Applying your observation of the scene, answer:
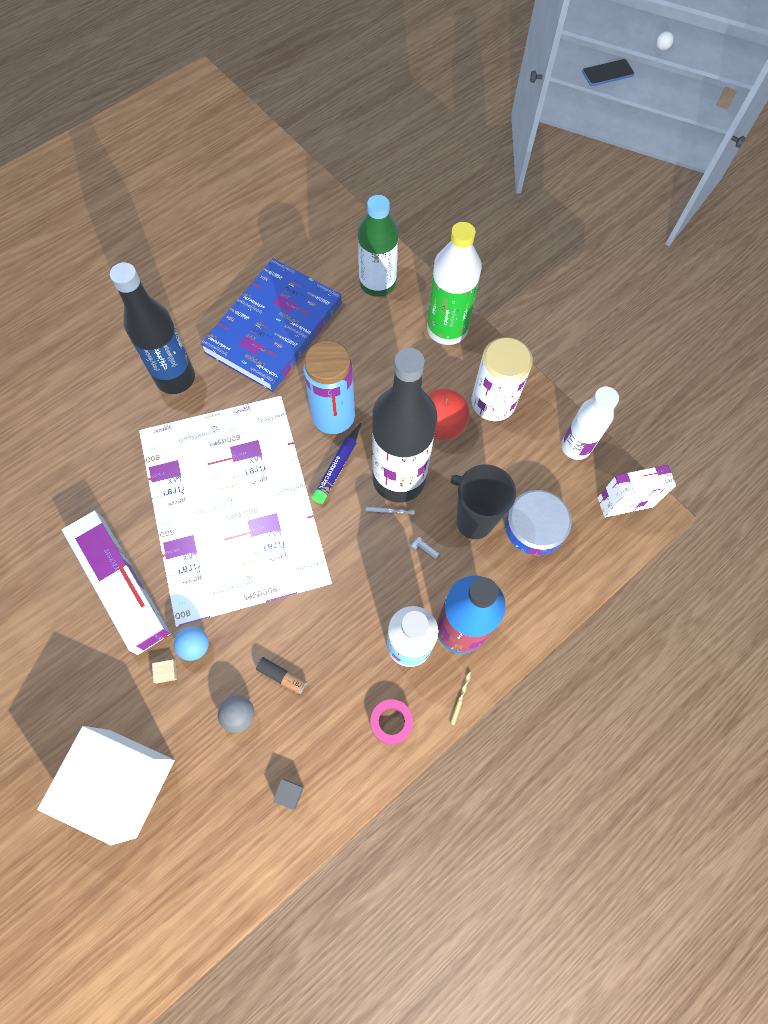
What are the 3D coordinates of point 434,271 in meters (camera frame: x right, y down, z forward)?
(0.069, -0.327, 0.948)

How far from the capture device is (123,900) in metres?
0.801

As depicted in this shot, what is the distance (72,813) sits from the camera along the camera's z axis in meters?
0.751

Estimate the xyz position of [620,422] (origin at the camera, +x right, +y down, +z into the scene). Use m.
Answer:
(0.627, -0.237, 1.850)

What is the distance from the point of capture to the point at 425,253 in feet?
6.671

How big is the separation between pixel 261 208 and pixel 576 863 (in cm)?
142.7

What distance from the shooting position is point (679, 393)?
188.3 cm

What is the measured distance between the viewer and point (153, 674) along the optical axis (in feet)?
2.875

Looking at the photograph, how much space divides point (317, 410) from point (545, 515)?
33.9cm

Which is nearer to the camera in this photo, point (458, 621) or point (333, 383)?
point (458, 621)

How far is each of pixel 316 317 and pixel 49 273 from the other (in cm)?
43.7

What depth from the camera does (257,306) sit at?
105.8 centimetres

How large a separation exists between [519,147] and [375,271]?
1.328m

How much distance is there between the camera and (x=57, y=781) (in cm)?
76.2

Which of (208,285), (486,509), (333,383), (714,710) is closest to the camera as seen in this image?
(333,383)

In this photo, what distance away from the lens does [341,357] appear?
879mm

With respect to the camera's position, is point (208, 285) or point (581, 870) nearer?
point (208, 285)
